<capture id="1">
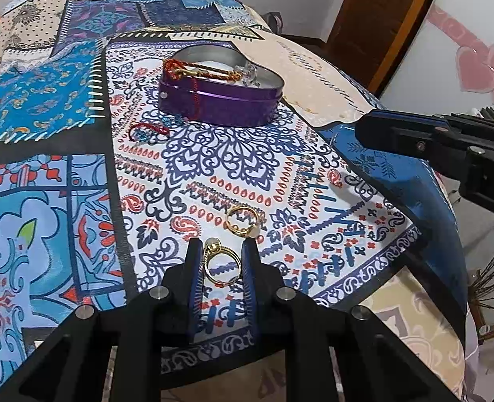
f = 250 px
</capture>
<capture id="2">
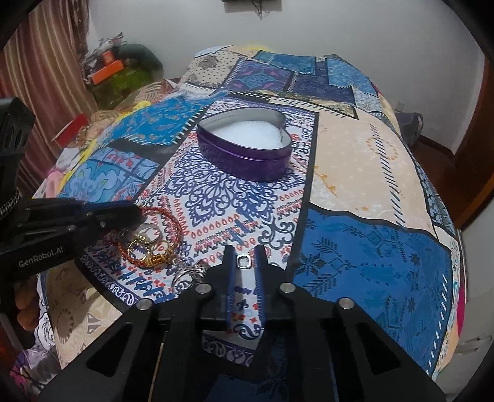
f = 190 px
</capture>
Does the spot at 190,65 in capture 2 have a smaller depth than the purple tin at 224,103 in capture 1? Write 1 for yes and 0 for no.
0

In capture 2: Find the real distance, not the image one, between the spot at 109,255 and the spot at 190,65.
743mm.

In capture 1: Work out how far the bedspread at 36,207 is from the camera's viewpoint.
106mm.

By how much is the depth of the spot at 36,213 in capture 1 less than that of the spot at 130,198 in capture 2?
83mm.

